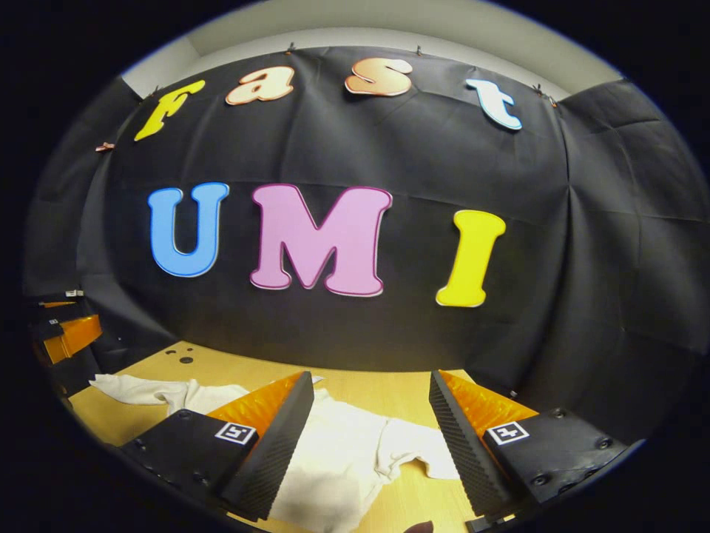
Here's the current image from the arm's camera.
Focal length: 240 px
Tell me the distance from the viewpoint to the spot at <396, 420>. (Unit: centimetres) 45.0 centimetres.
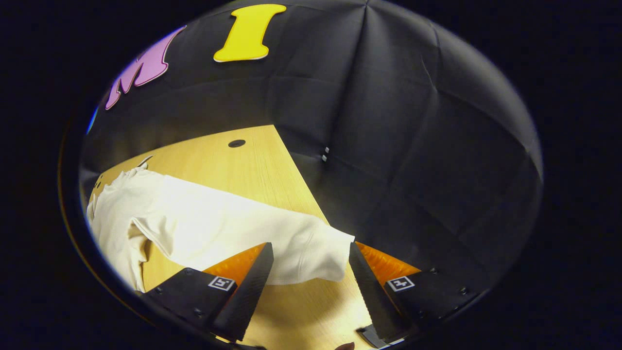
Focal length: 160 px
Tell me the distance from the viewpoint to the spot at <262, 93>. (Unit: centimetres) 45.0 centimetres.
